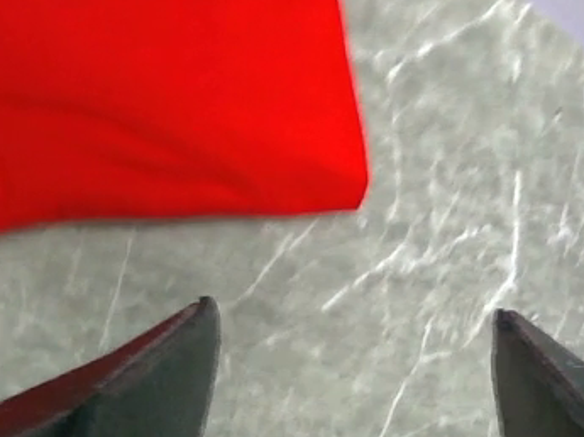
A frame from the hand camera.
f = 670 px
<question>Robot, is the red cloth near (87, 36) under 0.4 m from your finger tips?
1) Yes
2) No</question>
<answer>1</answer>
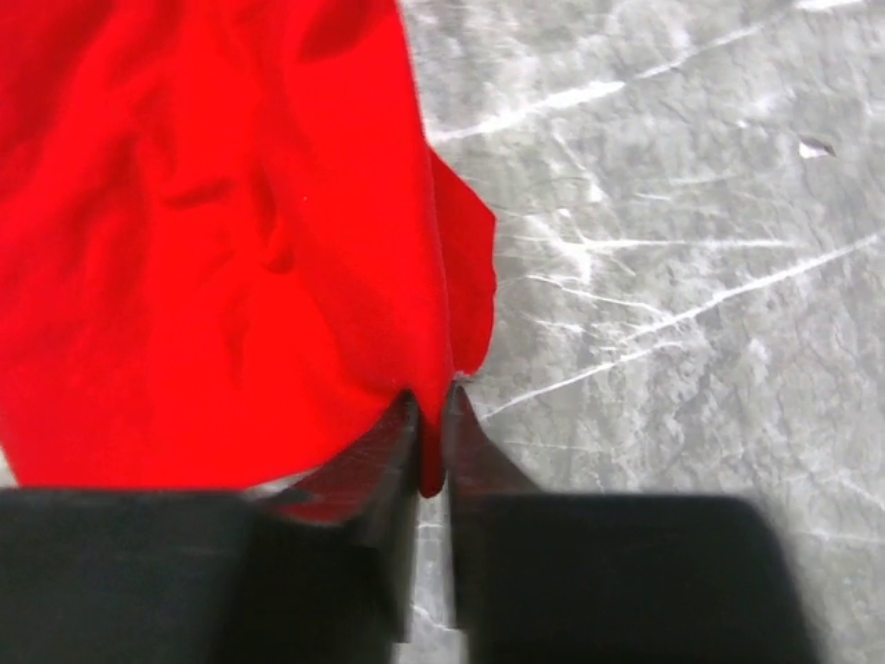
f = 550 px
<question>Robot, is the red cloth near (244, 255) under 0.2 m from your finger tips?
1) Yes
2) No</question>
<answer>1</answer>
